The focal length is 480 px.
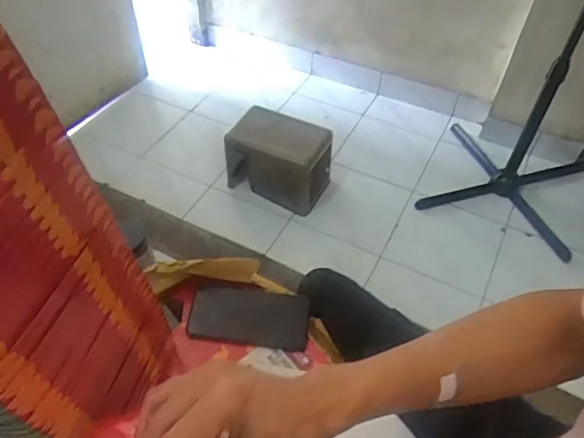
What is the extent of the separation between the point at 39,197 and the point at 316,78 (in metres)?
1.767

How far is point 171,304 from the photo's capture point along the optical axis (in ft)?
2.320

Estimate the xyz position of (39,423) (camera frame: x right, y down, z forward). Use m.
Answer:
(-0.206, 0.167, 0.388)

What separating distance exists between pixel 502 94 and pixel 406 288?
2.373 feet

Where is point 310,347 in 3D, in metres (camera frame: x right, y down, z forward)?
(0.024, 0.174, 0.658)

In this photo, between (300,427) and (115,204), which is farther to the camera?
(115,204)

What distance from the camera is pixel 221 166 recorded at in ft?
6.486

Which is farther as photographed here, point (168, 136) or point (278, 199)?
point (168, 136)

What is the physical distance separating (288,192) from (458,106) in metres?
0.787

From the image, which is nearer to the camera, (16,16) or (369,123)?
(16,16)

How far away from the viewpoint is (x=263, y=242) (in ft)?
5.091

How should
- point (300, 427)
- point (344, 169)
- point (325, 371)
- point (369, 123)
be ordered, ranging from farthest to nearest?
point (369, 123)
point (344, 169)
point (325, 371)
point (300, 427)

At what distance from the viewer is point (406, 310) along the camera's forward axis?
1284 millimetres

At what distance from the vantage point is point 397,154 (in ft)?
5.795

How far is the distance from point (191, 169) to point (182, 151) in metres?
0.087

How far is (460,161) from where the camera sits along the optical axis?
172.6 cm

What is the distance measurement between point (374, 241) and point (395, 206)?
0.195 metres

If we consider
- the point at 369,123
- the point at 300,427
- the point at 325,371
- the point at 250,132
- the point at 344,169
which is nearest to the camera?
the point at 300,427

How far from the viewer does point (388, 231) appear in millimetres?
1473

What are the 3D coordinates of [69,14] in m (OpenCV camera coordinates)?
(-0.756, -0.695, 1.616)

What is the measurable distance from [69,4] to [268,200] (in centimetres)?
92.9

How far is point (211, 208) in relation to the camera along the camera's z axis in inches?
60.33

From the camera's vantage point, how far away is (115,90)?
1.901 meters
